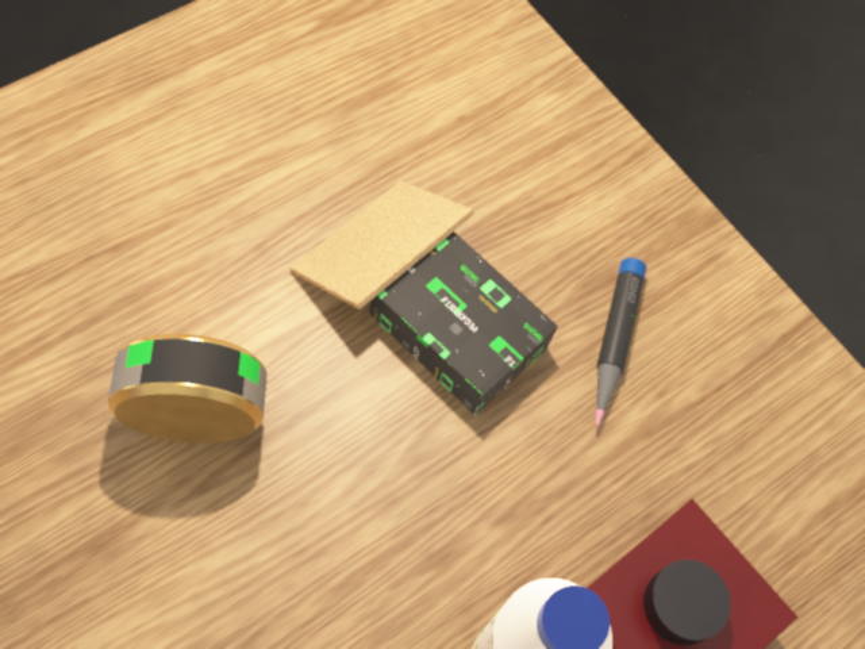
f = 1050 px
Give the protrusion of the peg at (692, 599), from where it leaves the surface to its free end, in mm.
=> 19 millimeters
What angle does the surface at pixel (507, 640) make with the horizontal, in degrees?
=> 63 deg
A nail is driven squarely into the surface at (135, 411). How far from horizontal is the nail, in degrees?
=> 0 deg
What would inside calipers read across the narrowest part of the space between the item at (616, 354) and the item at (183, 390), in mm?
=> 202 millimeters
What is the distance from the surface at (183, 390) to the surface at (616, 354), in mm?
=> 269 millimeters
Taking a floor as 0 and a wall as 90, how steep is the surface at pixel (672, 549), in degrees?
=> 0 deg
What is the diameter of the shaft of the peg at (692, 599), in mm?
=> 42 millimeters
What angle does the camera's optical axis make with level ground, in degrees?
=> 64 deg
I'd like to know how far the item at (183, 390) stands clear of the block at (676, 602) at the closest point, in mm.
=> 198 millimeters
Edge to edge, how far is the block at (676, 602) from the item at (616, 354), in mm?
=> 68 millimeters
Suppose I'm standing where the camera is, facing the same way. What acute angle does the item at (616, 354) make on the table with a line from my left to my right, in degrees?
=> 74 deg
